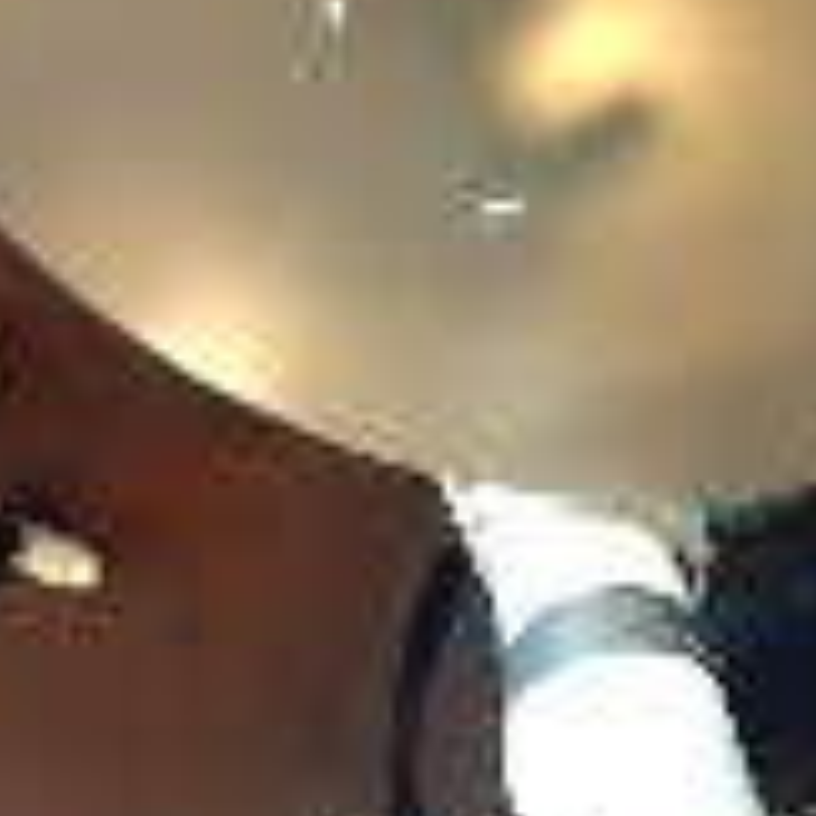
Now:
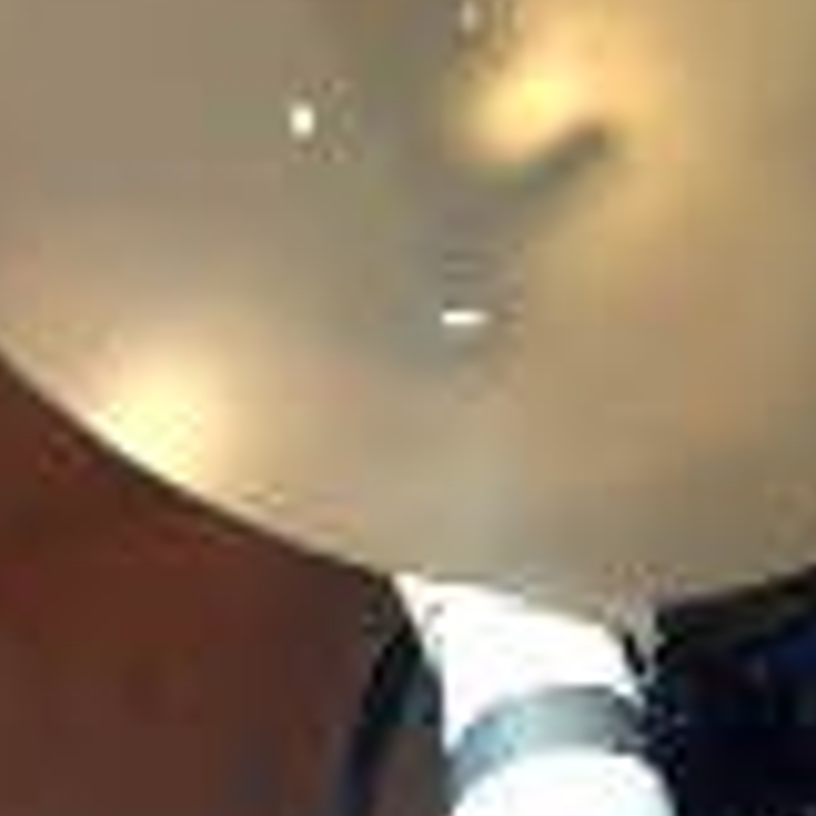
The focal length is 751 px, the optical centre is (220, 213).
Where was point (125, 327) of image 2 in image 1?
[177, 241]
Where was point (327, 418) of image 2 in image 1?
[380, 326]
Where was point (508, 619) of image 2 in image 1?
[562, 526]
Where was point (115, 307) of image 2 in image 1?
[168, 222]
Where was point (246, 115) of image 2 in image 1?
[292, 26]
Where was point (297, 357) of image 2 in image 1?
[349, 266]
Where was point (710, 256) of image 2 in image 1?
[758, 157]
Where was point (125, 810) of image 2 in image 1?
[181, 746]
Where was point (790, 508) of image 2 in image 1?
out of view
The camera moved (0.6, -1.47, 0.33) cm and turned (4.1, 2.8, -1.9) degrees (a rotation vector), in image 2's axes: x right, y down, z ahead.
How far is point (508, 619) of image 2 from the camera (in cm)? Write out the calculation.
Same point in image 1: (562, 526)
Lens distortion: too large to triangulate
Depth by eye ≈ 33.0 cm
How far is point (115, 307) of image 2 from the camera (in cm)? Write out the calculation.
Same point in image 1: (168, 222)
Lens distortion: small
With the camera's turn undone = (168, 222) rotated by (-4.1, -2.8, 1.9) degrees = (130, 274)
Parallax in y = 274 − 307 = -33 px
Pixels from centre = 274 − 213 = 61 px
Depth = (focal length × move down − pixels from centre × move ahead) / parallax = (751 × (-1.47) − 61 × 0.33) / (-33) = (-1103.97 − 20.13) / (-33) = -1124.1 / (-33) = 34.1 cm
